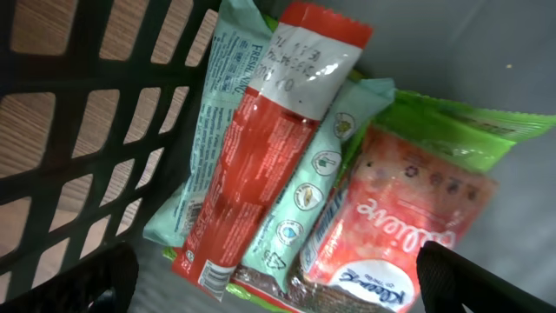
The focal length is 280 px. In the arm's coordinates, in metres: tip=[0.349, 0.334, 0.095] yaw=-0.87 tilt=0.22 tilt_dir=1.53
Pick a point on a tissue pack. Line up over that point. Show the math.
Tissue pack: at (392, 235)
Going straight down, the gripper lands at: (292, 201)
Offset right in the picture ≈ 0.045 m
Offset up in the picture ≈ -0.007 m
Picture right, in the arm's axes = (cos(yaw), sin(yaw)) = (cos(-0.87), sin(-0.87)) = (0.645, -0.764)
Picture up, in the arm's axes = (-sin(yaw), cos(yaw)) = (0.764, 0.645)
Move = offset right × picture right + offset up × picture up = 0.045 × (0.645, -0.764) + (-0.007) × (0.764, 0.645) = (0.024, -0.039) m
New position = tip + move = (0.349, 0.334) + (0.024, -0.039) = (0.373, 0.295) m
Length of the move = √(0.024² + (-0.039)²) = 0.046 m
Lined up before the move (within 0.02 m)? 0.046 ≥ 0.02, so no
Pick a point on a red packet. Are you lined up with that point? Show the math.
Red packet: at (270, 149)
Going straight down, the gripper lands at: (292, 201)
Offset right in the picture ≈ -0.009 m
Offset up in the picture ≈ 0.027 m
Picture right, in the arm's axes = (cos(yaw), sin(yaw)) = (cos(-0.87), sin(-0.87)) = (0.645, -0.764)
Picture up, in the arm's axes = (-sin(yaw), cos(yaw)) = (0.764, 0.645)
Move = offset right × picture right + offset up × picture up = -0.009 × (0.645, -0.764) + 0.027 × (0.764, 0.645) = (0.015, 0.024) m
New position = tip + move = (0.349, 0.334) + (0.015, 0.024) = (0.364, 0.358) m
Length of the move = √(0.015² + 0.024²) = 0.028 m
Lined up (within 0.02 m)? 0.028 ≥ 0.02, so no
